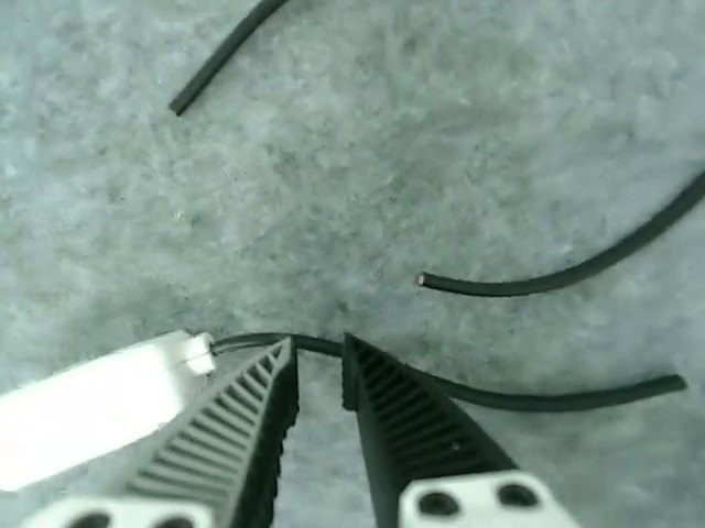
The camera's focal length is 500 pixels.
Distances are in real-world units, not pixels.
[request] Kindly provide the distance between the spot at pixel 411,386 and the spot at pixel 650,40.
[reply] 12.1 centimetres
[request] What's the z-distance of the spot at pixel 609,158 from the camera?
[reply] 14.0 centimetres
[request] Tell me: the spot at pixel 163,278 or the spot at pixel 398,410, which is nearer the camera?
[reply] the spot at pixel 398,410
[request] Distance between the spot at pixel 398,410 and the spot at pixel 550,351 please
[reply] 6.5 centimetres
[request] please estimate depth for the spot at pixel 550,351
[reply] 14.0 centimetres
